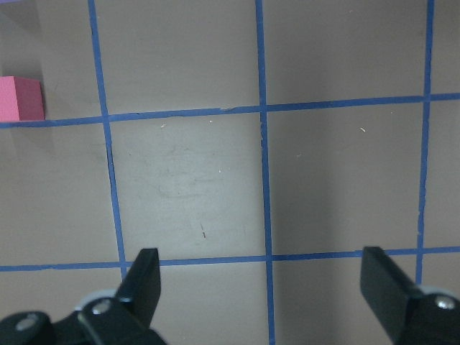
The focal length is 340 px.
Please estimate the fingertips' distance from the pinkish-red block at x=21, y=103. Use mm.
roughly 450 mm
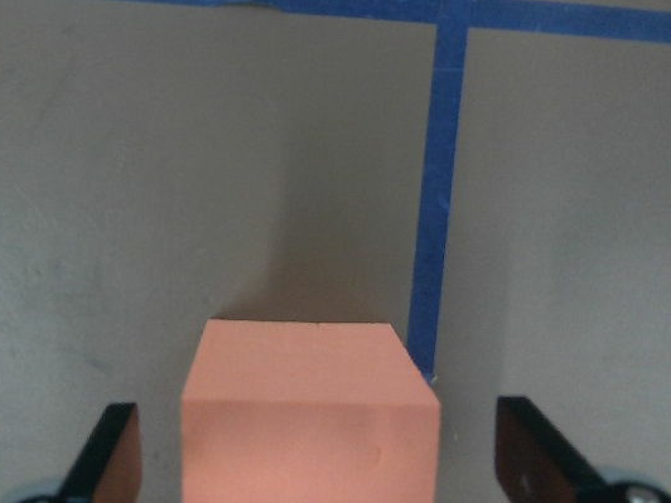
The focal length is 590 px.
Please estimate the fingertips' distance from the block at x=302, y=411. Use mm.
roughly 27 mm
